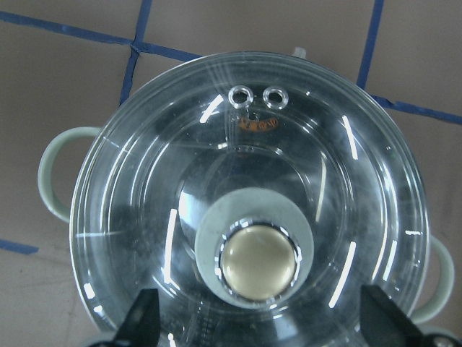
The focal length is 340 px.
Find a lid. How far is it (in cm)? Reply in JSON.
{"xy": [257, 195], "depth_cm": 18.2}
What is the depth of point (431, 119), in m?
0.355
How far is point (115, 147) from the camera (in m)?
0.223
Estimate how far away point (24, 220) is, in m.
0.353
